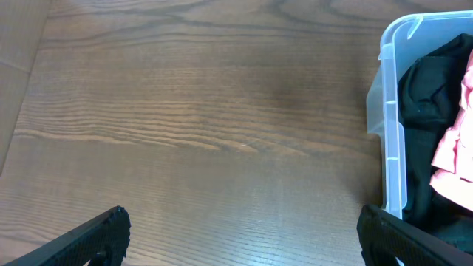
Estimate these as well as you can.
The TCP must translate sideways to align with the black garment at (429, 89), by 202 mm to the right.
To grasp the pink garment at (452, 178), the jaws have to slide right.
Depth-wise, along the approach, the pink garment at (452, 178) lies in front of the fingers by 115 mm.
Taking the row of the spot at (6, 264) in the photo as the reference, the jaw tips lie above it.
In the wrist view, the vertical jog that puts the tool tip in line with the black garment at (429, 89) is 3 mm up.
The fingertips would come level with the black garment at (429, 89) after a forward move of 175 mm.
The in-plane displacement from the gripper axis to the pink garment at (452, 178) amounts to 205 mm to the right and 66 mm down.
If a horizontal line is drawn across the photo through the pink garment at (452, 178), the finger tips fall below it.
